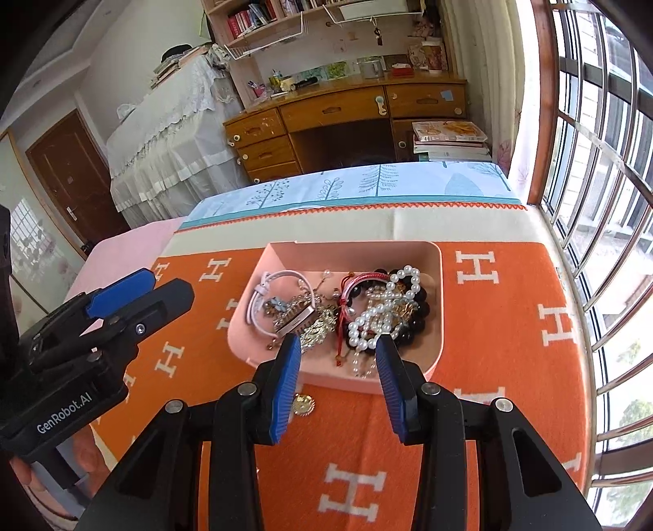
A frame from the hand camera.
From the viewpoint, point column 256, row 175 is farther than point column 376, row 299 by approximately 106.0 cm.
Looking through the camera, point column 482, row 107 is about 64.9 cm away.
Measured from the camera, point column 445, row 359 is 18.6 cm away.
